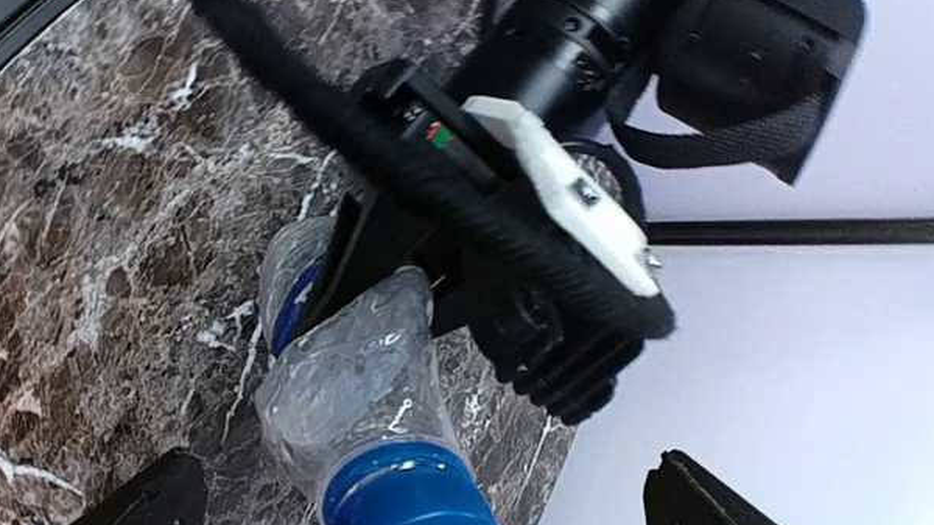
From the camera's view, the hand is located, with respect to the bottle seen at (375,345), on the right.
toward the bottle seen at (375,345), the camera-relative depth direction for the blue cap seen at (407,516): farther
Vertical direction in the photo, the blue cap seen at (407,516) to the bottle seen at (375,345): up.
